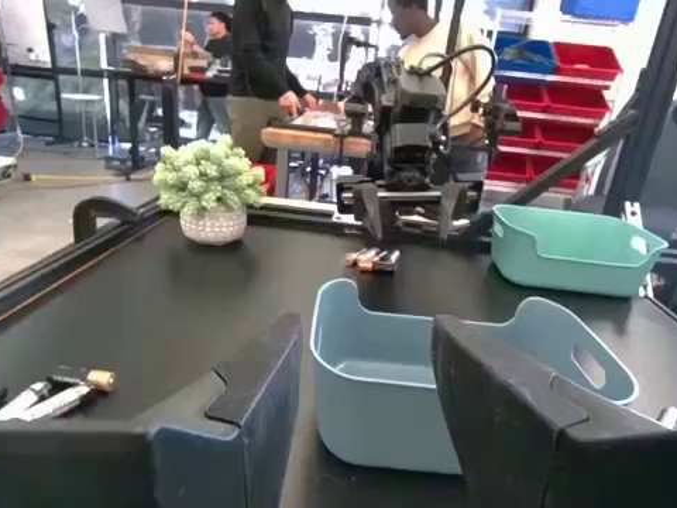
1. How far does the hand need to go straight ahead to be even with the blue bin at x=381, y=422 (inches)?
around 4.4 inches
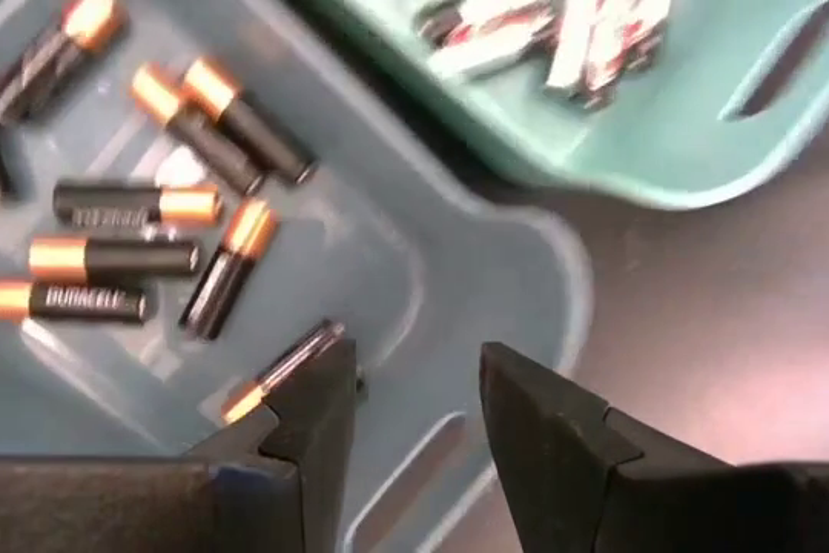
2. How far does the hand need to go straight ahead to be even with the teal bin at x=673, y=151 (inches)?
around 2.3 inches
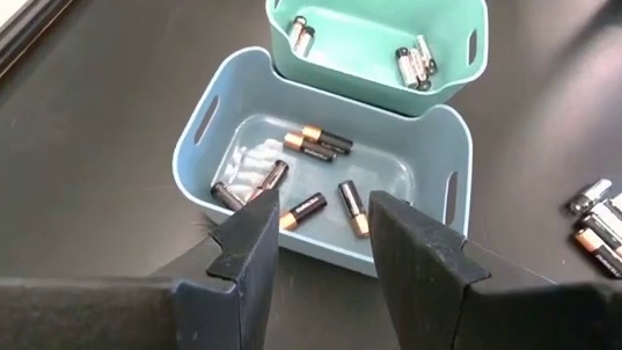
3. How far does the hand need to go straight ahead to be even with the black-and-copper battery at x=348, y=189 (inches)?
around 7.6 inches
